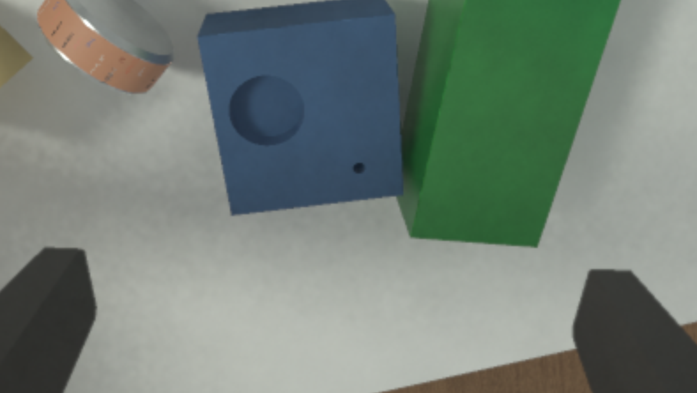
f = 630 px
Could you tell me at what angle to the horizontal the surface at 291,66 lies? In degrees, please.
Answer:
0 degrees
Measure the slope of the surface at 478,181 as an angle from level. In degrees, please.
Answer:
0 degrees
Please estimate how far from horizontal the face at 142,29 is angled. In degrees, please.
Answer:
90 degrees
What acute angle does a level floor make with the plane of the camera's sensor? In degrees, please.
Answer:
30 degrees
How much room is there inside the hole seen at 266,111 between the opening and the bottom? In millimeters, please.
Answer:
15mm
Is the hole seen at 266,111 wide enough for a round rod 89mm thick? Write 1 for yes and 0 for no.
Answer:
0
